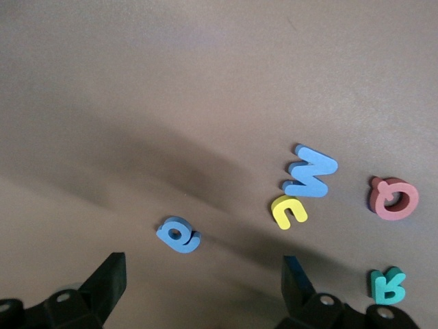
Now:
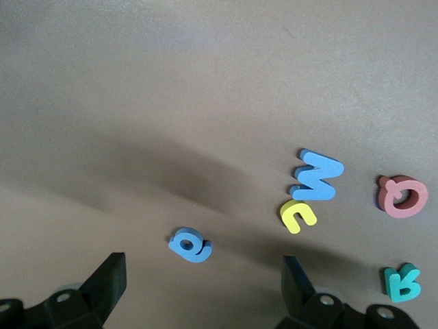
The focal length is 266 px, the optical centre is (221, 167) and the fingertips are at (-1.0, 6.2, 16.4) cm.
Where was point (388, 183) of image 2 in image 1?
[380, 184]
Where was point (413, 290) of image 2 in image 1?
[398, 294]
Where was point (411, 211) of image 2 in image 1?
[401, 214]
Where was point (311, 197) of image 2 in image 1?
[303, 193]
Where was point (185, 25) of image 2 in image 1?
[190, 17]
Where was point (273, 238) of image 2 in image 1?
[263, 233]
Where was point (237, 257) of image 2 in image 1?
[225, 250]
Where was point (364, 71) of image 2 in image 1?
[364, 70]
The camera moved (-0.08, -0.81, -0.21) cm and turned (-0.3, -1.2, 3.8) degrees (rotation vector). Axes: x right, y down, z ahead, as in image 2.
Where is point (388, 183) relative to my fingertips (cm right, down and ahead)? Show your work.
In image 1: (380, 184)
Lens distortion: small
Without the rotation = (380, 184) rotated by (0.3, 1.2, -3.8) degrees = (388, 172)
Disparity in y = 172 - 183 = -11 px
Pixels from centre = 172 - 167 = 5 px
Depth = (focal length · move down - pixels from centre · move ahead) / disparity = (266 · (-0.81) - 5 · (-0.21)) / (-11) = (-215.46 - (-1.05)) / (-11) = -214.41 / (-11) = 19.5 cm
Right of the camera ≈ 12.4 cm
Down from the camera ≈ 1.2 cm
From the fingertips = (right, down, depth) - fingertips = (12.4, 1.2, 19.5) - (-1.0, 6.2, 16.4) = (13.4, -5.0, 3.1) cm
If I closed now, would that point be between the fingertips? no
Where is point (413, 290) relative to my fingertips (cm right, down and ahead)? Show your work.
In image 1: (398, 294)
Lens distortion: small
Without the rotation = (398, 294) rotated by (0.3, 1.2, -3.8) degrees = (414, 282)
Disparity in y = 282 - 290 = -8 px, too small to triangulate
Depth ≈ 23.0 cm
Right of the camera ≈ 16.8 cm
Down from the camera ≈ 10.8 cm
From the fingertips = (right, down, depth) - fingertips = (16.8, 10.8, 23.0) - (-1.0, 6.2, 16.4) = (17.8, 4.6, 6.6) cm
If I closed now, would that point be between the fingertips? no
